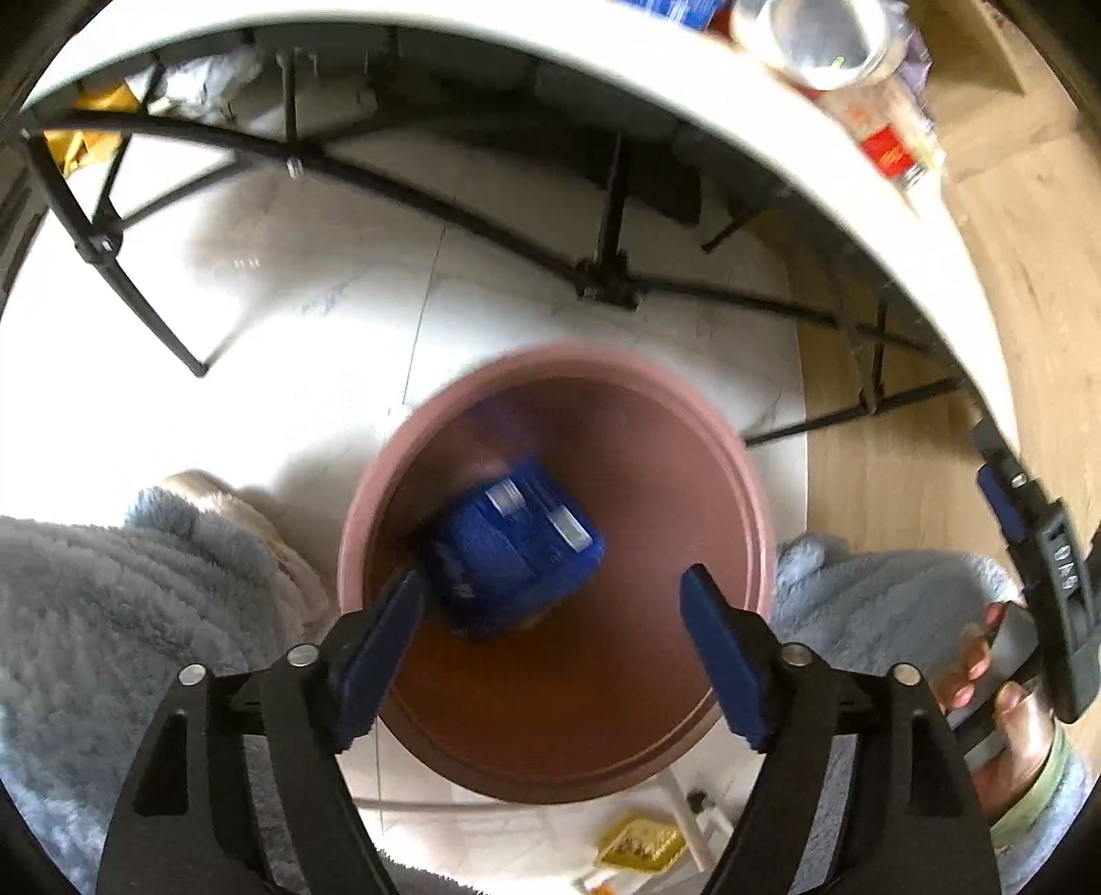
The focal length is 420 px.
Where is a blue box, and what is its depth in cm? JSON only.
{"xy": [513, 544], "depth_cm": 30.2}
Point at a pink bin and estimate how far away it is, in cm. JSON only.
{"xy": [716, 441], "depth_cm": 25.4}
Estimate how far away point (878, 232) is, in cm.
9.2
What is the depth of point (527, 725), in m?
0.244
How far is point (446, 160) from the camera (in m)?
0.579
